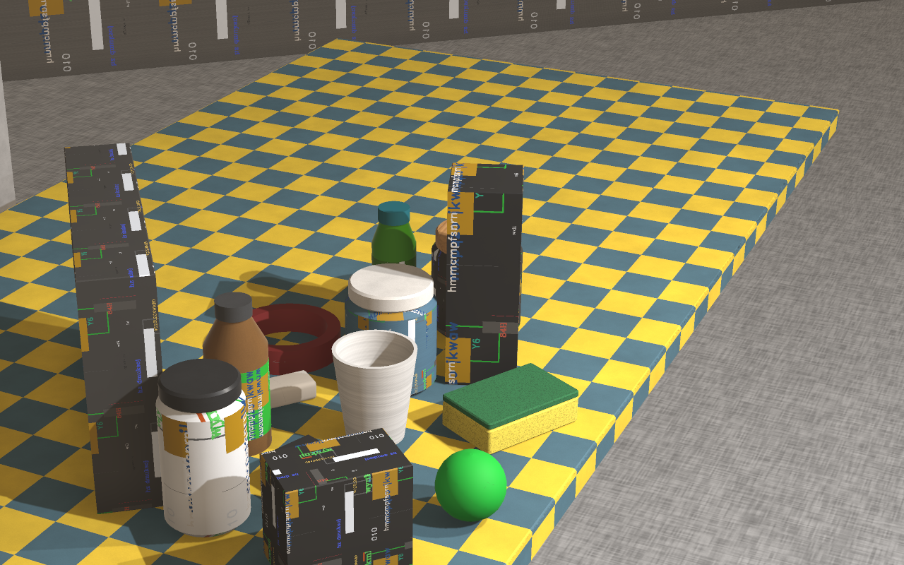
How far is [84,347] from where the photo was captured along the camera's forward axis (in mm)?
1137

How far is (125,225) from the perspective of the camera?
120.9 centimetres

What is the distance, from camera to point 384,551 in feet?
3.692

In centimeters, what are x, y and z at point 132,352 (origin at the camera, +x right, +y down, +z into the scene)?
(-23.5, 5.2, 114.9)

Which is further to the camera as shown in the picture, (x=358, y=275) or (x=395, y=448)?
(x=358, y=275)

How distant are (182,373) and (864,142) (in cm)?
320.4

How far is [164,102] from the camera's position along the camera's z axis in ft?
14.025

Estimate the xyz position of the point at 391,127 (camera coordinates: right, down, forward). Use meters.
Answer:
(-0.078, -0.201, 2.029)

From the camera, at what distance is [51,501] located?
3.983 feet

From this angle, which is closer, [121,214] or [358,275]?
[121,214]

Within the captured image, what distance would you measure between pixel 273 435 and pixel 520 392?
0.210 meters

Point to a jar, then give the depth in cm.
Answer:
(203, 447), 113.2 cm

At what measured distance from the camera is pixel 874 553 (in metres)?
2.361

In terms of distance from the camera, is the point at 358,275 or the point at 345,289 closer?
the point at 358,275

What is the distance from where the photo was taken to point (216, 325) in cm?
124.5

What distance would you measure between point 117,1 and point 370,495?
3.598 metres

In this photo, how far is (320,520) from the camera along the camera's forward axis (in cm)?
109.1

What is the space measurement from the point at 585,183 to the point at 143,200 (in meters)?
0.517
